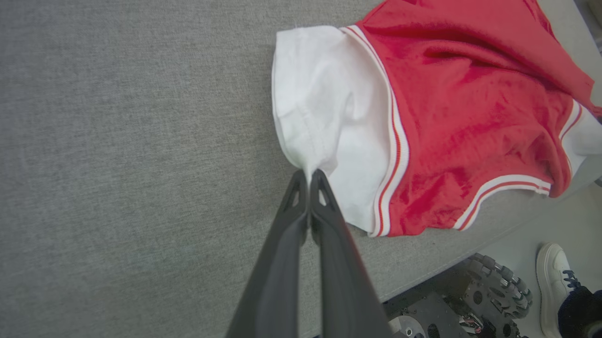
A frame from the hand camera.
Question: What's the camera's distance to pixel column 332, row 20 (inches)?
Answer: 7.0 inches

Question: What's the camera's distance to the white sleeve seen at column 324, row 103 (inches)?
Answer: 5.4 inches

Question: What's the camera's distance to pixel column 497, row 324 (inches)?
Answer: 16.4 inches

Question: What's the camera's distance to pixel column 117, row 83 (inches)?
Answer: 5.2 inches

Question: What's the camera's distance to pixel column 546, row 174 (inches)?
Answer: 9.3 inches

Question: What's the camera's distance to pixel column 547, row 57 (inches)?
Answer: 9.1 inches

